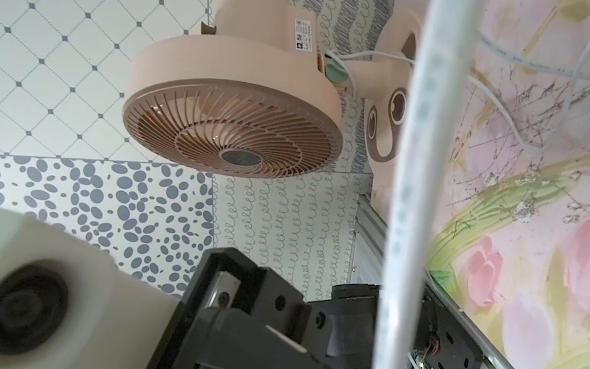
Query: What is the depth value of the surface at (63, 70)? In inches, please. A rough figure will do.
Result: 23 inches
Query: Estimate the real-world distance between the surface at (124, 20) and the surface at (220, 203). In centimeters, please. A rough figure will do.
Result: 26 centimeters
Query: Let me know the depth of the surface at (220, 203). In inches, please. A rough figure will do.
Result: 26 inches
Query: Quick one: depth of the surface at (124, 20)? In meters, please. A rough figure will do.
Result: 0.58 meters
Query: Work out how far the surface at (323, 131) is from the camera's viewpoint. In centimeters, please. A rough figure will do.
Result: 43 centimeters
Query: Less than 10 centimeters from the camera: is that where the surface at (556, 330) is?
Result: no
